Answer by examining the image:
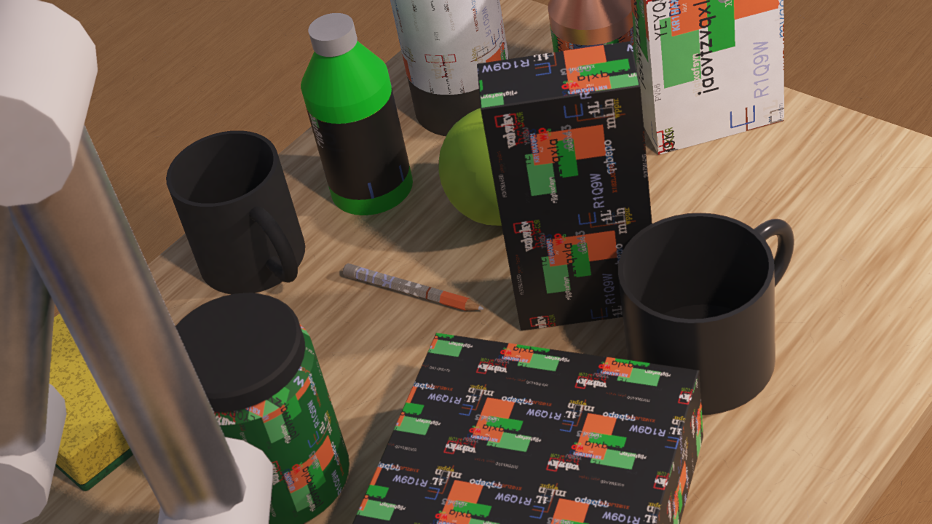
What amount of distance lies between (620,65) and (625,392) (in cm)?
18.3

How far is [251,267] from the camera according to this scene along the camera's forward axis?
40.58 inches

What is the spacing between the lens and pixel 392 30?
2742mm

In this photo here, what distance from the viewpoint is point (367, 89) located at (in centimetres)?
101.9

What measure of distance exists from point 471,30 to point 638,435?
1.174ft

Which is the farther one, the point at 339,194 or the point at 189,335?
the point at 339,194

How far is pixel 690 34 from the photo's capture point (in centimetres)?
102.0

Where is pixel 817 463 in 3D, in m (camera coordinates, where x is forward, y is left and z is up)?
(0.880, -0.200, -0.115)

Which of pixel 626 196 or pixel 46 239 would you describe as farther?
pixel 626 196

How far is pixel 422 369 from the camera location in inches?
35.15

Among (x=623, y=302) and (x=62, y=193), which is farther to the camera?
(x=623, y=302)

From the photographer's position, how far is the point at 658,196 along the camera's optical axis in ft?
3.47

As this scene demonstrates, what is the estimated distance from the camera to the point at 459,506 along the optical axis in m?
0.82

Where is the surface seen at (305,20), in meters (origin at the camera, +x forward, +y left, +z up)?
(2.803, 0.291, 0.438)

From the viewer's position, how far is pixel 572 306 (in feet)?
3.19

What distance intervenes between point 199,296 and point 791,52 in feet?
5.53

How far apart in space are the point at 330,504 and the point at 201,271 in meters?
0.23
